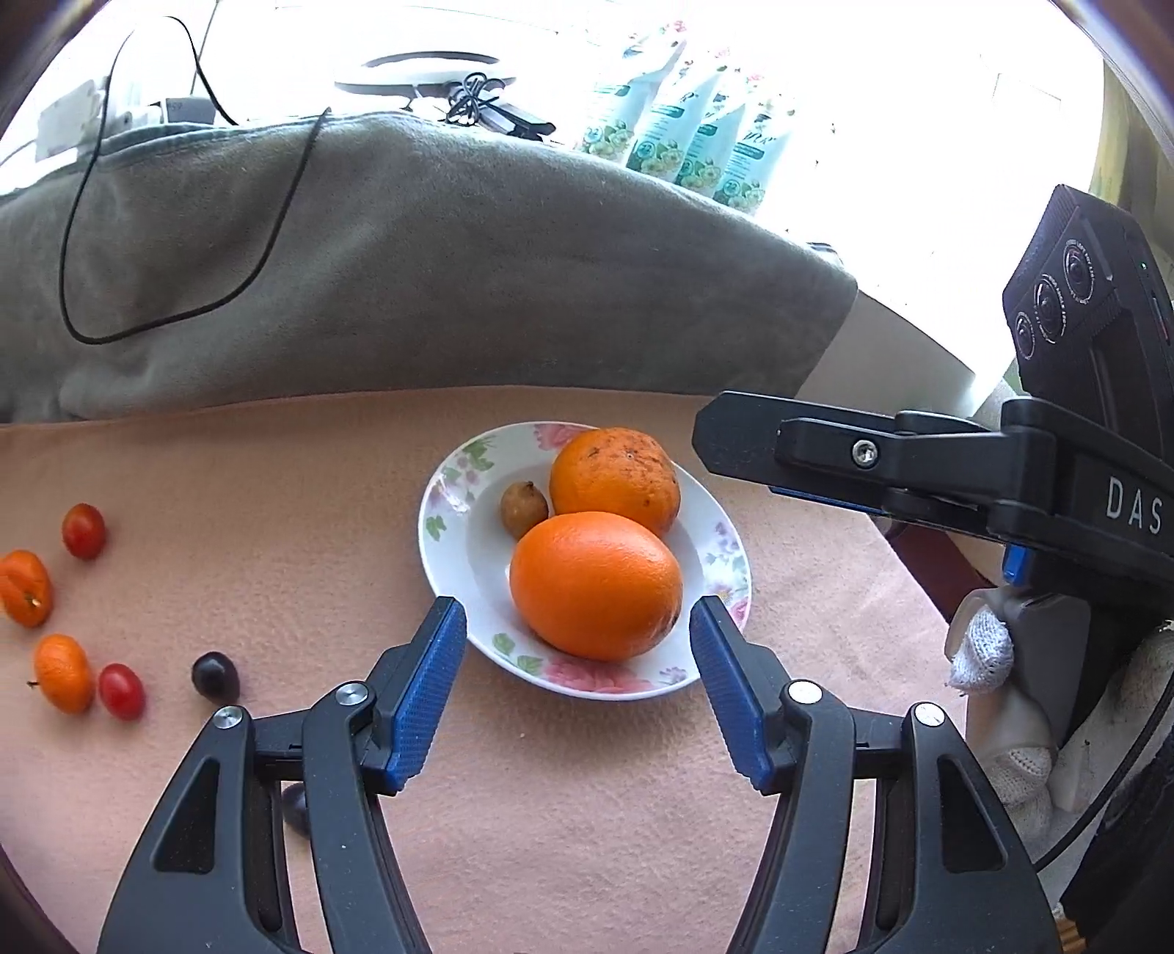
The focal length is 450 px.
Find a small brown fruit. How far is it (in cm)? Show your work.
Pixel: (523, 509)
Edges: (501, 522), (541, 491)
Span in the image = √((541 − 501)² + (522 − 491)²) = 51 px
Actual span ≈ 2.7 cm
Depth = focal length × actual span ÷ span in the image = 450 × 2.7 ÷ 51 = 23.8 cm
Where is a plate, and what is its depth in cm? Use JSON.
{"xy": [470, 558], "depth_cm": 21.2}
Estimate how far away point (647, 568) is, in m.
0.173
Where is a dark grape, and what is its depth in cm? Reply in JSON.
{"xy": [215, 676], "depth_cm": 12.3}
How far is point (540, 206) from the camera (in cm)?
22.8
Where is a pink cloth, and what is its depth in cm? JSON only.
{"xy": [294, 514], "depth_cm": 20.9}
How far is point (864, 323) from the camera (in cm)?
42.4
